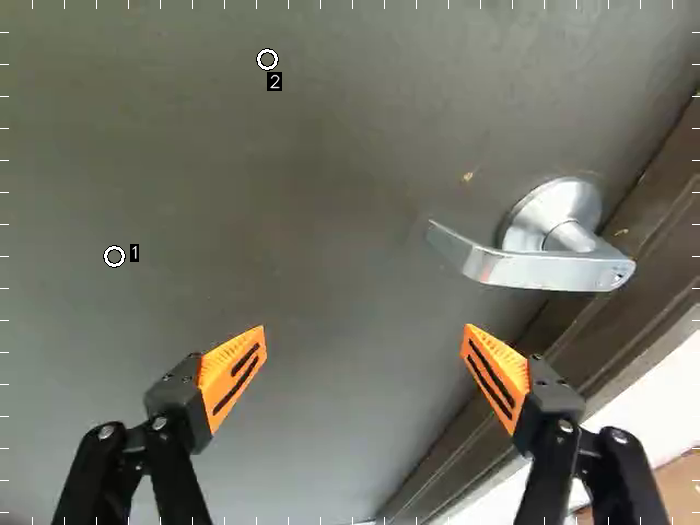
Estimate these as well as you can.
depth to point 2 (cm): 13.6
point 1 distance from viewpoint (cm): 18.6
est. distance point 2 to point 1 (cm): 17.2
